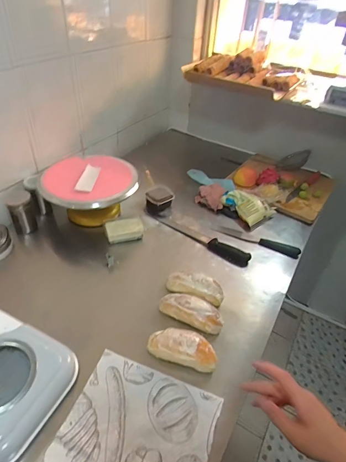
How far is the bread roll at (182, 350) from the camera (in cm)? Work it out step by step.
Edge pixels: (149, 337), (217, 360)
True span parallel to the image plane ~ 14.9 cm
Span in pixels = sqrt((217 - 149)**2 + (360 - 337)**2) = 72 px
Focal length ~ 310 px
Distance from the camera = focal length * true span / span in pixels = 310 * 14.9 / 72 = 64.2 cm
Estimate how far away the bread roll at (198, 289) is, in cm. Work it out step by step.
Edge pixels: (167, 277), (224, 296)
True span parallel to the image plane ~ 14.8 cm
Span in pixels = sqrt((224 - 167)**2 + (296 - 277)**2) = 60 px
Distance from the camera = focal length * true span / span in pixels = 310 * 14.8 / 60 = 76.5 cm
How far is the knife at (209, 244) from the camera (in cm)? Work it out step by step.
Edge pixels: (152, 217), (249, 261)
True span parallel to the image plane ~ 32.7 cm
Span in pixels = sqrt((249 - 152)**2 + (261 - 217)**2) = 107 px
Distance from the camera = focal length * true span / span in pixels = 310 * 32.7 / 107 = 94.7 cm
